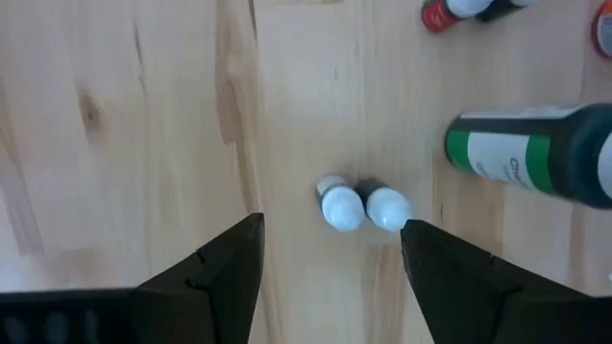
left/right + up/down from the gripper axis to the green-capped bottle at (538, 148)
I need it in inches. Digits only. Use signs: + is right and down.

2.8, -1.1

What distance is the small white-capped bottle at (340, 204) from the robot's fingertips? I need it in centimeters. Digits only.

2.9

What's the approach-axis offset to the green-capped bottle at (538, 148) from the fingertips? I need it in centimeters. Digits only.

0.7

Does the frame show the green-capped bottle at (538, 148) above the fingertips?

yes

